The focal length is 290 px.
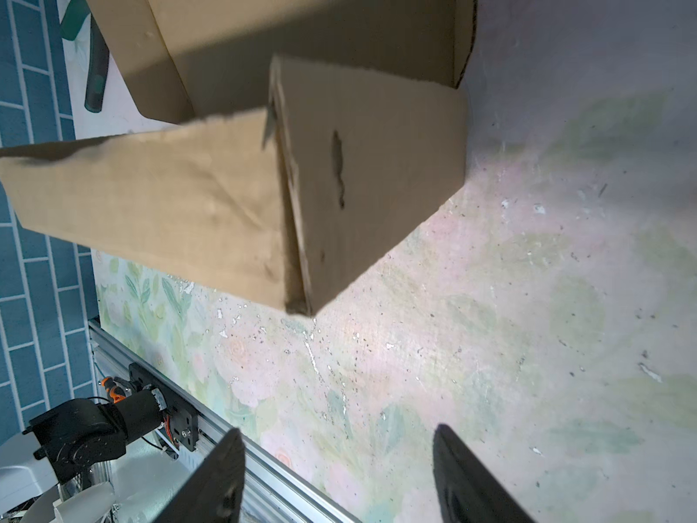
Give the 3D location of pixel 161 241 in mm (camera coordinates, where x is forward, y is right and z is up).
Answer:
(89, -59, 6)

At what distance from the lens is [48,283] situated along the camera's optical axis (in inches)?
21.68

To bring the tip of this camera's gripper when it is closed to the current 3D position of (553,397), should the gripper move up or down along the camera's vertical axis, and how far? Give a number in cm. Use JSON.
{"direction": "down", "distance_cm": 2.7}

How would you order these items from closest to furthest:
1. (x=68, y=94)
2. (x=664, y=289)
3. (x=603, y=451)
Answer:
(x=664, y=289) → (x=603, y=451) → (x=68, y=94)

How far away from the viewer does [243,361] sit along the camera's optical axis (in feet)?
1.154

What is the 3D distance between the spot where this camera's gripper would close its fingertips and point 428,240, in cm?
15.5

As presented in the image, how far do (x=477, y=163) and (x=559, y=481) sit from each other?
0.657ft

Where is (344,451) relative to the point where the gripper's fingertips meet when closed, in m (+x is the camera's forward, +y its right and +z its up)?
(0.194, 0.000, -0.123)

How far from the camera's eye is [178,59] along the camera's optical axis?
0.917 feet

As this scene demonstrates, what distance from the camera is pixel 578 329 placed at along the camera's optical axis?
0.181 m

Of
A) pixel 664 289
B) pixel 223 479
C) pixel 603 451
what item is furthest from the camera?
pixel 603 451

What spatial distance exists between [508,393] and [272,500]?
324 mm

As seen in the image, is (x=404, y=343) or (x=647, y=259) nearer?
(x=647, y=259)

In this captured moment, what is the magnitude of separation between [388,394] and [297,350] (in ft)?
0.335

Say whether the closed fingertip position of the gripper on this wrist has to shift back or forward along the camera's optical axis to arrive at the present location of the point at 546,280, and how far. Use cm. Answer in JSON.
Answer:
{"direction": "forward", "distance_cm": 9.2}

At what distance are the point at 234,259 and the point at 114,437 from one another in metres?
0.490

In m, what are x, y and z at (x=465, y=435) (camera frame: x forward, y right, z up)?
(0.223, 0.088, -0.122)

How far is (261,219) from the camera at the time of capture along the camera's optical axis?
0.066m

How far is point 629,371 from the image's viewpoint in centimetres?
17.2

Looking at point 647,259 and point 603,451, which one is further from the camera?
point 603,451

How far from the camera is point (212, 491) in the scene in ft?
0.220

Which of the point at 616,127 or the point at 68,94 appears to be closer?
the point at 616,127

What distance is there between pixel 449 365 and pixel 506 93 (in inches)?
6.73

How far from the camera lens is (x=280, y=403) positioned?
0.327 m

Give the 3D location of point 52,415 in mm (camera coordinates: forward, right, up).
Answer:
(357, -389, -188)

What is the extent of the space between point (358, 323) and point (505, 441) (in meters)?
0.131

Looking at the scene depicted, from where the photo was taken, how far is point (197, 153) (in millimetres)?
68
